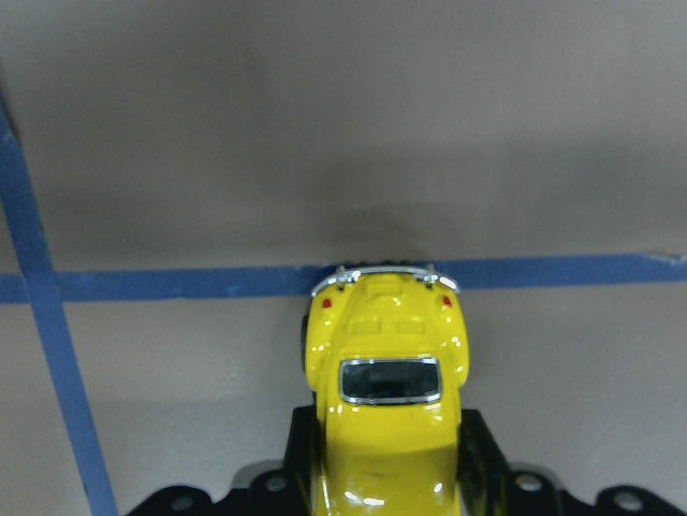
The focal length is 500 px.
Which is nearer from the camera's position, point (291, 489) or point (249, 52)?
point (291, 489)

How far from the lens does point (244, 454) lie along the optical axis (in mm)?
181

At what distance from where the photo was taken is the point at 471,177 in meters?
0.144

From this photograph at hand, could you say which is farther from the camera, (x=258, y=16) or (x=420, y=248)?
(x=420, y=248)

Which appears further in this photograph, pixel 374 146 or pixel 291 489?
pixel 374 146

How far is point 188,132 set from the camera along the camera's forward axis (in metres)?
0.139

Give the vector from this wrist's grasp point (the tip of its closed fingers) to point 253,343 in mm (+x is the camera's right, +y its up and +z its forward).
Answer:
(-43, 30, 4)

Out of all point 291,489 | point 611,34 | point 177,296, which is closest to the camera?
point 291,489

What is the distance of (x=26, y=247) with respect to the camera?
15.2 centimetres

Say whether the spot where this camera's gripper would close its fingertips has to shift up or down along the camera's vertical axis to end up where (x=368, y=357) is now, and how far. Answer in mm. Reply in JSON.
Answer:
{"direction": "up", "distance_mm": 32}

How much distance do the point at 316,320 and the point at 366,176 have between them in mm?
44

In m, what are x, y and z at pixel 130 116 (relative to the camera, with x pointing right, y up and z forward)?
(-0.060, 0.040, 0.138)

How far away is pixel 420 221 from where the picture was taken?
0.487 ft

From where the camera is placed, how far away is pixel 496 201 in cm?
14.6

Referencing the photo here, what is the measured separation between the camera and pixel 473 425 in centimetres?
13.1

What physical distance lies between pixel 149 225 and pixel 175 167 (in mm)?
20

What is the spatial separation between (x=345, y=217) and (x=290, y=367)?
0.055 m

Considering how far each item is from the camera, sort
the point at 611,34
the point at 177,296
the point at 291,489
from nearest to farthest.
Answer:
1. the point at 291,489
2. the point at 611,34
3. the point at 177,296

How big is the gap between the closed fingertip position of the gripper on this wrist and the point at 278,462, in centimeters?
4.7

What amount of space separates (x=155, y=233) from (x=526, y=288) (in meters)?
0.116

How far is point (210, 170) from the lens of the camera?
143 mm

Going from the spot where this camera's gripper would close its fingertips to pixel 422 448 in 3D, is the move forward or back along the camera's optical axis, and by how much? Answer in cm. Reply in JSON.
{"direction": "back", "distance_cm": 3.6}

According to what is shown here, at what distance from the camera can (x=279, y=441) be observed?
17.9 centimetres

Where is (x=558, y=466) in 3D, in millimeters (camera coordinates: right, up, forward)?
(78, -76, 182)

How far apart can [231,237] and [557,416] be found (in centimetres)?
12.7

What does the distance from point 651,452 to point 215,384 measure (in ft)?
0.518

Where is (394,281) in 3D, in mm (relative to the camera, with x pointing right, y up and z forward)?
(14, -6, 141)
